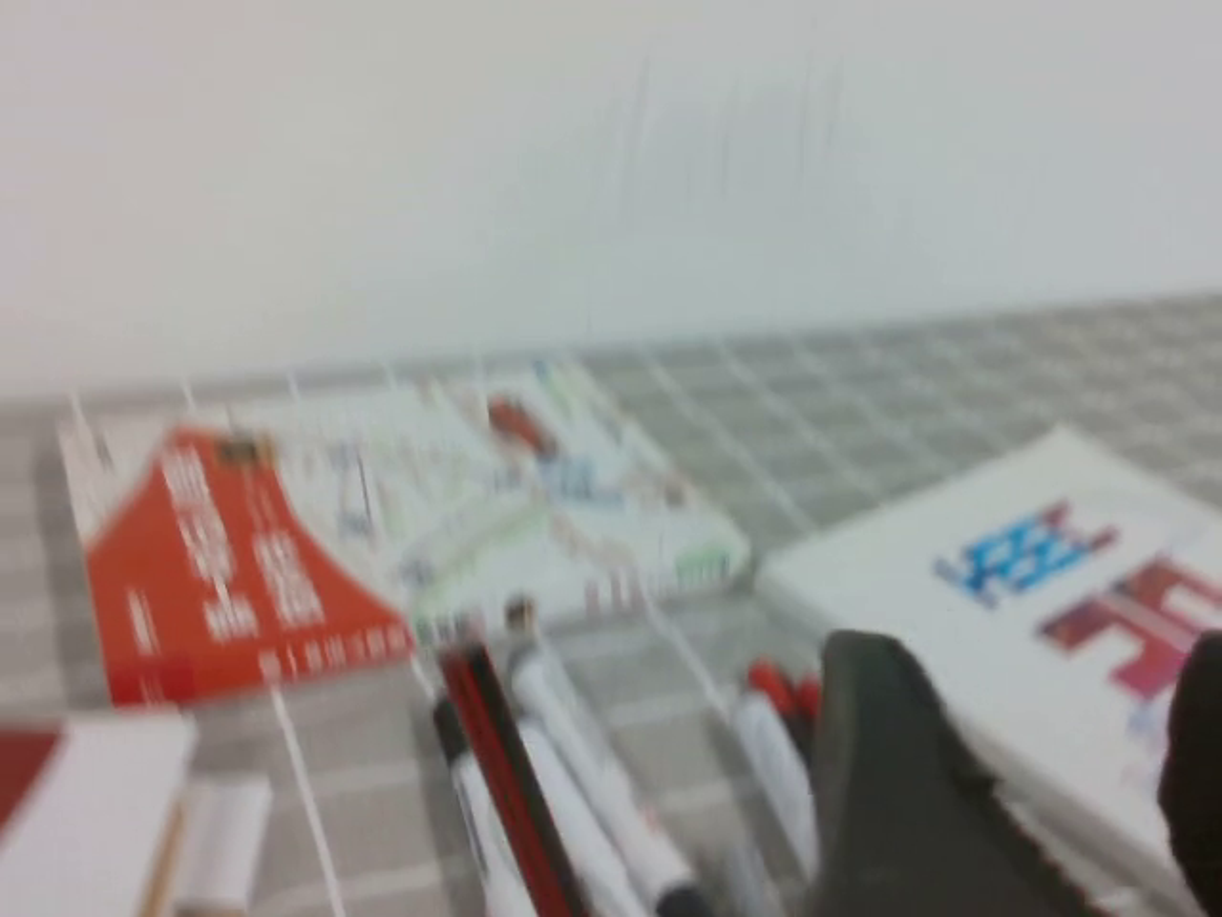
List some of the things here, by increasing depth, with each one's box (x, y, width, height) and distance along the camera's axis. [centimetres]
white marker: [433, 699, 104, 218]; 31.5 cm
red and white book: [0, 713, 197, 204]; 32.0 cm
white marker: [517, 720, 132, 197]; 32.2 cm
white marker: [510, 650, 204, 267]; 32.4 cm
white marker: [731, 692, 88, 189]; 37.5 cm
red and white book: [61, 363, 687, 342]; 43.1 cm

